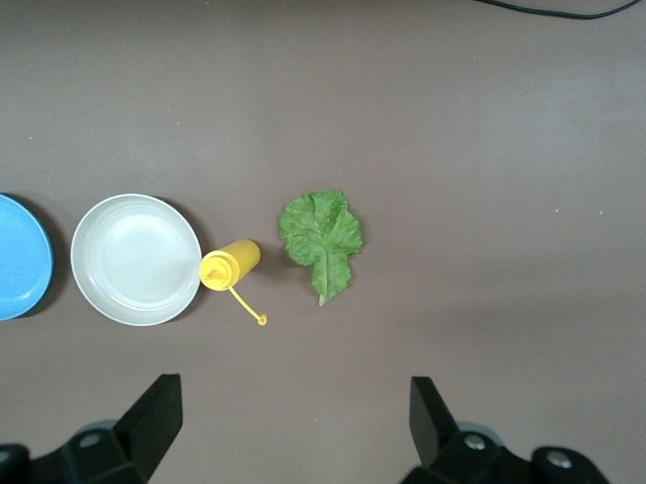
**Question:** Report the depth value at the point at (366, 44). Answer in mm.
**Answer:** Around 548 mm

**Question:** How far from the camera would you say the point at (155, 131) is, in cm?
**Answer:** Around 57.3 cm

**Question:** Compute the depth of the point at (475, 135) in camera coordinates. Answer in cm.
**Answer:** Around 55.9 cm

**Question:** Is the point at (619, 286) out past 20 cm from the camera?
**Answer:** Yes

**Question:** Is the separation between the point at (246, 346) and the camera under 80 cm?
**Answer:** Yes

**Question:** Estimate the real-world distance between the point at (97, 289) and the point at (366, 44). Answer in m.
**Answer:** Around 0.540 m

